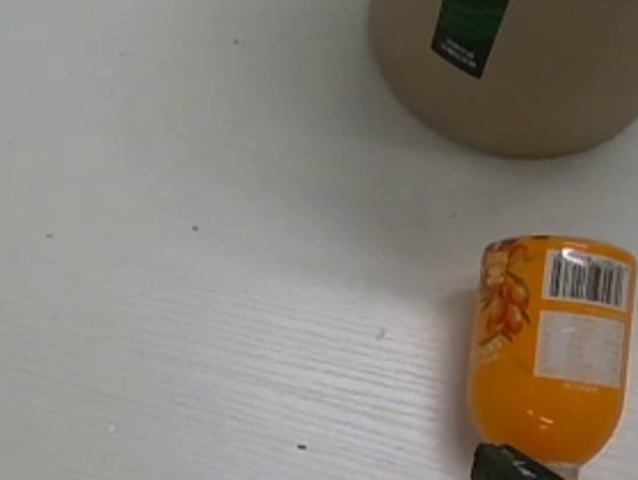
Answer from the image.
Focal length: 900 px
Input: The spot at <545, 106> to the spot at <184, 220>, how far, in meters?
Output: 0.174 m
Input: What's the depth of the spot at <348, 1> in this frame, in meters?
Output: 0.501 m
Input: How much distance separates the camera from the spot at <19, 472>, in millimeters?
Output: 379 mm
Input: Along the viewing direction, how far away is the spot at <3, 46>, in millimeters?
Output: 475 mm
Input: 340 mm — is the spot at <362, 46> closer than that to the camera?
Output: no
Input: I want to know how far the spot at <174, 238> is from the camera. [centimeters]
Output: 43.4 cm
